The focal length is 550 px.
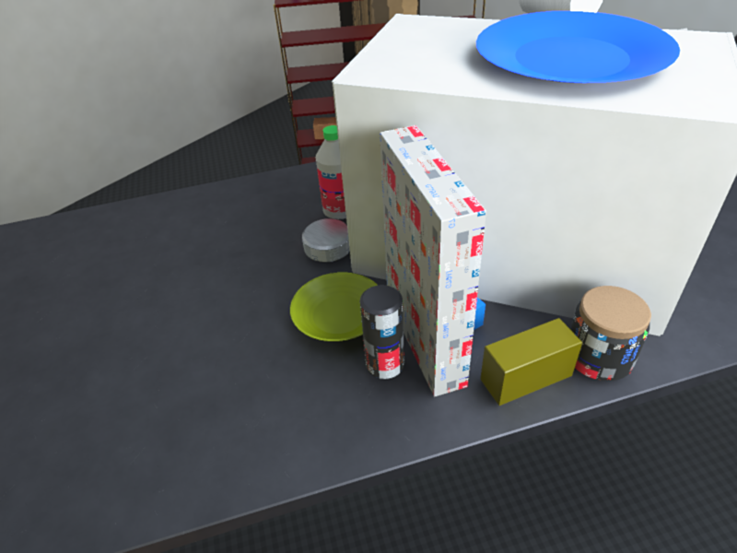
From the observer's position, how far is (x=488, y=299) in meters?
0.845

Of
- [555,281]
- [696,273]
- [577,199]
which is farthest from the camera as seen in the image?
[696,273]

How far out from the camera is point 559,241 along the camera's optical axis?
0.732 meters

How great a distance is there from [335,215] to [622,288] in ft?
1.689

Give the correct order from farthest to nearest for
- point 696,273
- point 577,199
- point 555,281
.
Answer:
point 696,273, point 555,281, point 577,199

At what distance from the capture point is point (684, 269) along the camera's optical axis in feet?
2.279

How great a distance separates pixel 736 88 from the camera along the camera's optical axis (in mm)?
619

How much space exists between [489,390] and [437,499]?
0.949m

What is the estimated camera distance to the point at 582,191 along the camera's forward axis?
67.2cm

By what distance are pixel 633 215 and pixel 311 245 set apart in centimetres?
48.8

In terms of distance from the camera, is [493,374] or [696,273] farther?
[696,273]

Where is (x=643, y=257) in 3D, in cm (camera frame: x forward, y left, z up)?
(70.4, -35.3, 2.4)

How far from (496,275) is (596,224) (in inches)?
6.48

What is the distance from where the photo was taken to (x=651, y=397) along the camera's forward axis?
2.390 feet

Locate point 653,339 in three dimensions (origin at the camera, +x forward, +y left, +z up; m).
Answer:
(0.773, -0.403, -0.089)

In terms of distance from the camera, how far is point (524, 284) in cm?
80.1

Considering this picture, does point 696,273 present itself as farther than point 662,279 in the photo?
Yes

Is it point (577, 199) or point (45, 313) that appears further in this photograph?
point (45, 313)

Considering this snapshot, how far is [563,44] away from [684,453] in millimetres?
1366

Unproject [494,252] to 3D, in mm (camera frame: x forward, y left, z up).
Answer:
(782, -180, 35)

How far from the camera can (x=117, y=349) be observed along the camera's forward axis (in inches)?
32.17

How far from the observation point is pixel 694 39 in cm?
73.2

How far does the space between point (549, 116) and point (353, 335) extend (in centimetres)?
38.4
